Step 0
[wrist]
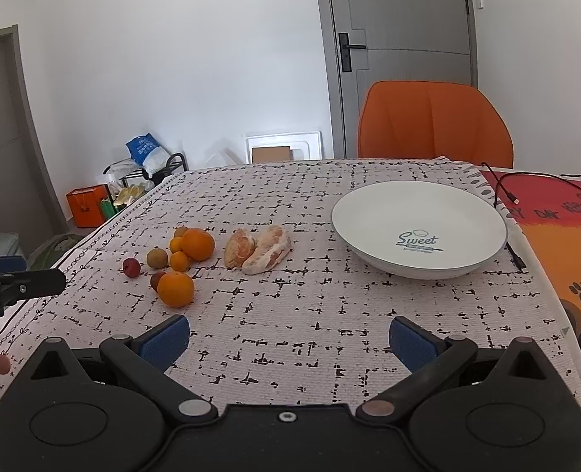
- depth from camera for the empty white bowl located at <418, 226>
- 374mm, roughly.
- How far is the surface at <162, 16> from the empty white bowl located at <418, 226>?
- Just about 2074mm.
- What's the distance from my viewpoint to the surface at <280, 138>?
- 1848mm.
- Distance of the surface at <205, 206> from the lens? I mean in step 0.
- I'd say 511mm.
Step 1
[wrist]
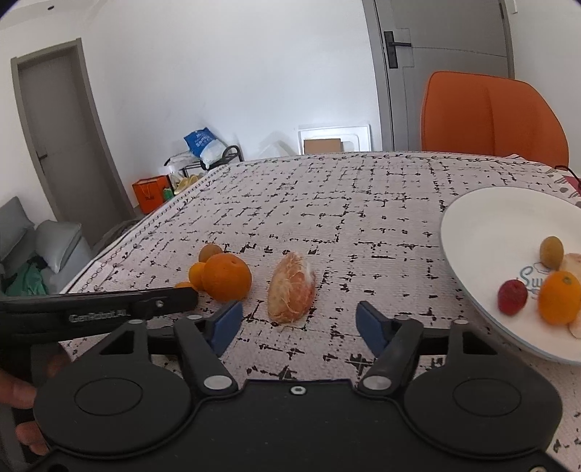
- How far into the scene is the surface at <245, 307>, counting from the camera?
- 211mm.
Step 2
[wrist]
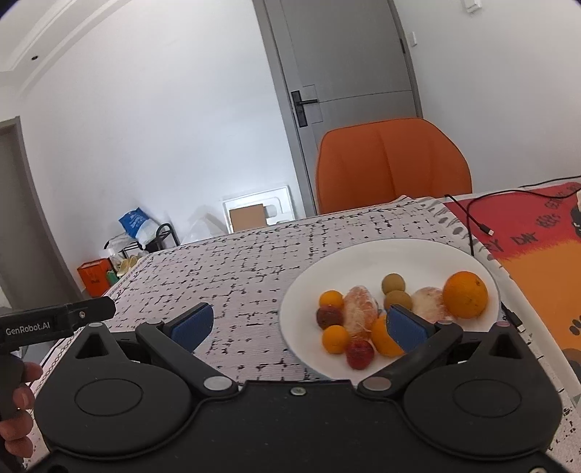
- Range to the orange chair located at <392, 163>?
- 764mm or so.
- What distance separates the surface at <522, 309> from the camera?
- Its depth is about 190mm.
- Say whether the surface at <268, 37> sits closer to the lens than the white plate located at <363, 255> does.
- No.
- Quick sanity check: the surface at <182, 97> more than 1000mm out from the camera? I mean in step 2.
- Yes.
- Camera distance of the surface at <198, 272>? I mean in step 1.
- Maybe 226mm.
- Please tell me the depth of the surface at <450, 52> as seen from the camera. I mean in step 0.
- The depth is 1376mm.
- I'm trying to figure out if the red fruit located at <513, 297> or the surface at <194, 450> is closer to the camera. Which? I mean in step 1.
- The surface at <194, 450>, by the look of it.
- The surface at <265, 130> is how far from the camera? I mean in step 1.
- Roughly 1763mm from the viewpoint.
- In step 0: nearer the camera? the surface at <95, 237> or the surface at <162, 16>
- It looks like the surface at <95, 237> is nearer.
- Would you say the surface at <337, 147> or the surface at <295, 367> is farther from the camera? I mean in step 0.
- Probably the surface at <337, 147>.
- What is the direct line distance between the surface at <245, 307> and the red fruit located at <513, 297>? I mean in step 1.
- Somewhere around 200mm.
